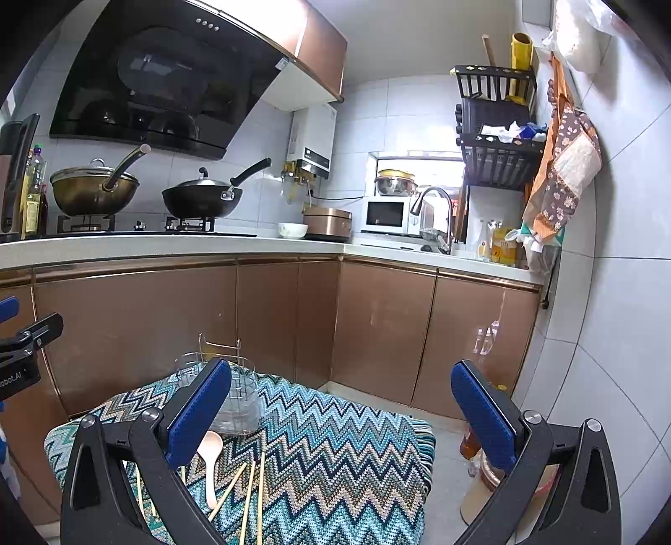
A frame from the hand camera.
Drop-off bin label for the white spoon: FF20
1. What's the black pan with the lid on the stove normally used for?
Cooking or frying food
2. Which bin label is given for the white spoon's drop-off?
The white spoon goes to the bin labelled FF20.
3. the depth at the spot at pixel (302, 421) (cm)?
46.2
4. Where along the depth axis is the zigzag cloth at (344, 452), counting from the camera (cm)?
38.2
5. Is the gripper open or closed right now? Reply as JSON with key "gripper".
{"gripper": "open"}
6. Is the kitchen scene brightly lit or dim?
Brightly lit
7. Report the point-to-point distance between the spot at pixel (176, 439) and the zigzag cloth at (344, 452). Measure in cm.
40.5
